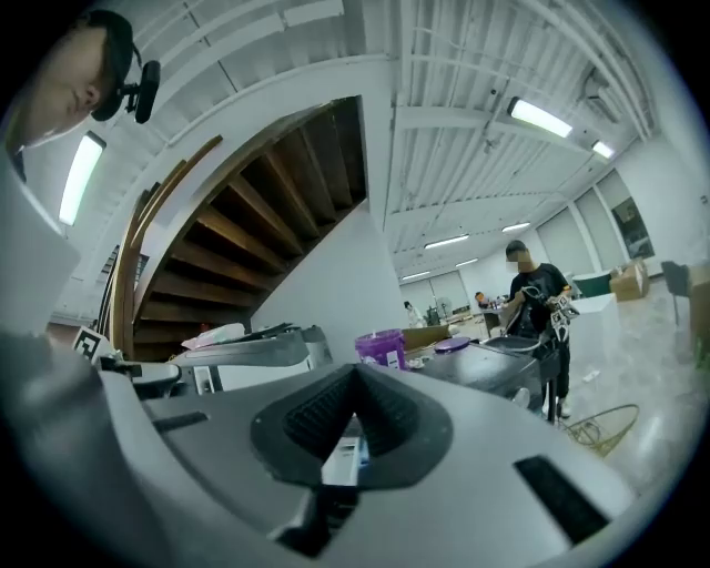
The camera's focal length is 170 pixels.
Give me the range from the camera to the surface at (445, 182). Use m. I'd say 2.075 metres.
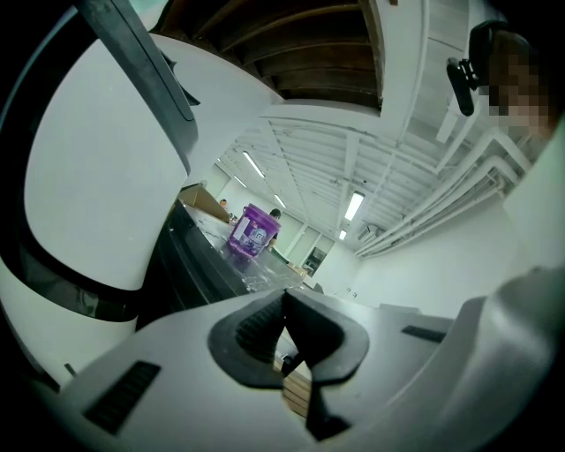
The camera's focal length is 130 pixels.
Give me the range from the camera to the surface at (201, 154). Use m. I'd say 1.237 metres.
